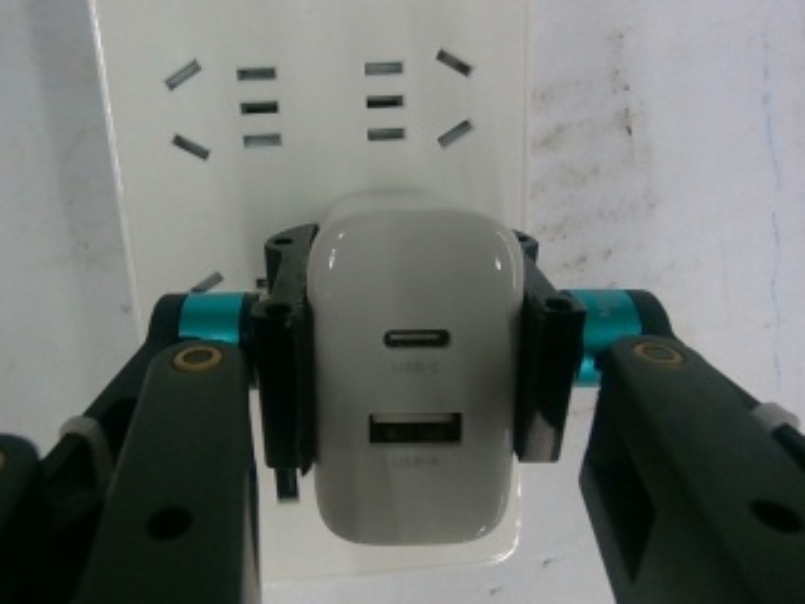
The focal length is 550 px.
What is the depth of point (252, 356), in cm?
8.2
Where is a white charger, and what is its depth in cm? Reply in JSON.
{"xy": [413, 260], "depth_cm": 8.3}
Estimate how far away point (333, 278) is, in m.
0.083
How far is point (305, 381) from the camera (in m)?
0.085
